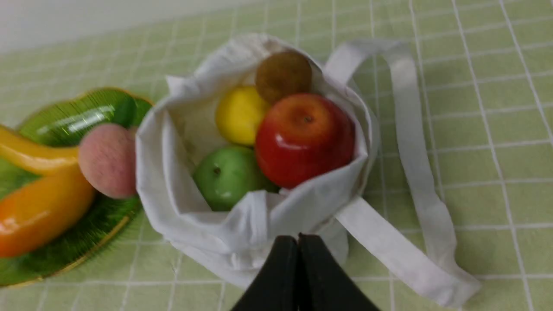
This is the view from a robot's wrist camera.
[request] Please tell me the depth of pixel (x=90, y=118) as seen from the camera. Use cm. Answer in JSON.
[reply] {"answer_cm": 48.9}
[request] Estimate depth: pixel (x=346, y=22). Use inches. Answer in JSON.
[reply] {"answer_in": 20.1}
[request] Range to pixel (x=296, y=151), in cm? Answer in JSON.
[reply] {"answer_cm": 27.9}
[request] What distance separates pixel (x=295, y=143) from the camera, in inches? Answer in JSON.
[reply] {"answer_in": 11.0}
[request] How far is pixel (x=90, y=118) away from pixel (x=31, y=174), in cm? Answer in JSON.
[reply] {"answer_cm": 9.8}
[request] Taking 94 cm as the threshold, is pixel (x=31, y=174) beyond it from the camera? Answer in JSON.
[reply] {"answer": false}
